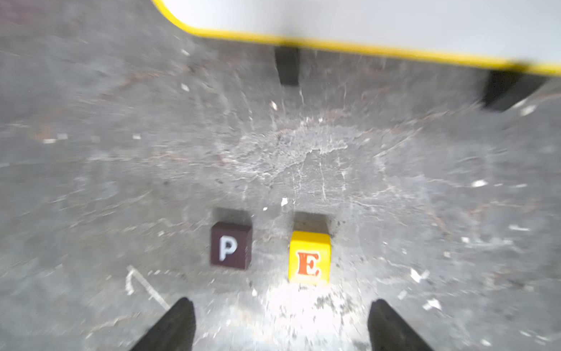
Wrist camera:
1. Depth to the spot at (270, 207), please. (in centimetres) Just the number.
19.3
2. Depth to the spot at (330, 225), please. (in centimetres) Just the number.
18.7
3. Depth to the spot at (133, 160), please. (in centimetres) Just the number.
20.7
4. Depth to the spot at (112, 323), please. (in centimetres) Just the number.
23.4
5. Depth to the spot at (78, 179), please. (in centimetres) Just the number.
21.8
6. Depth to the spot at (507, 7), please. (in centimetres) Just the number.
10.8
